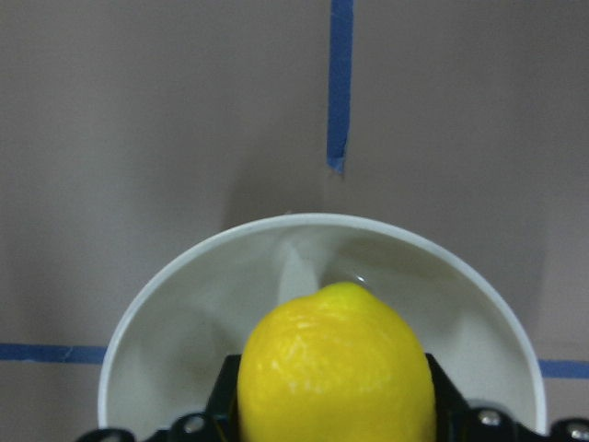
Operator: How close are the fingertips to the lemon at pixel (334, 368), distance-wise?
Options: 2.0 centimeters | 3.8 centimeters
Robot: 3.8 centimeters
